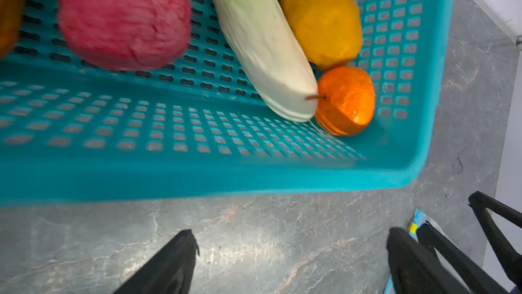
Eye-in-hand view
Horizontally in the photo, is the path from the yellow mango to the red fruit at 121,2 to the right or to the left?

left

Imagine someone sliding the red fruit at 121,2 over to the white radish. Right or left, in the image?

right

Which vertical direction in the image leads the gripper toward the red fruit at 121,2?

up

does moving the red fruit at 121,2 to the yellow mango mean bringing it closer to the camera or farther from the camera?

farther

Considering only down and up in the image, which one backs the gripper off from the white radish?

down

